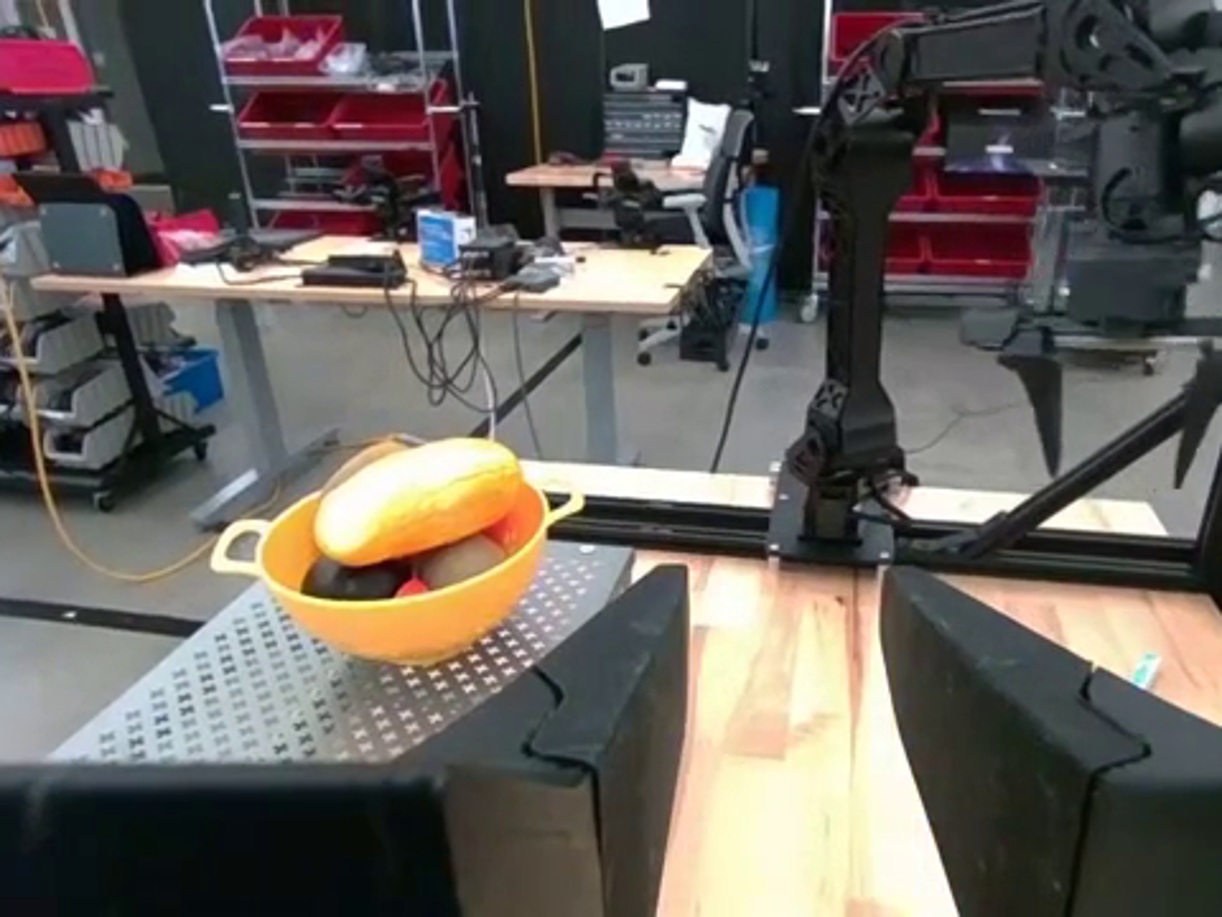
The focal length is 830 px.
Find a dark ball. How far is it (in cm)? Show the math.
Location: (347, 584)
Opposite edges: (304, 578), (403, 582)
Apparent span = sqrt((403 - 304)^2 + (582 - 578)^2) = 99 px
Physical span: about 5.0 cm
Depth = focal length * physical span / apparent span = 830 * 5.0 / 99 = 41.9 cm
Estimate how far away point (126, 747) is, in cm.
39.4
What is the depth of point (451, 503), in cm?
42.8
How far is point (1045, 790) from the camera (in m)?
0.065
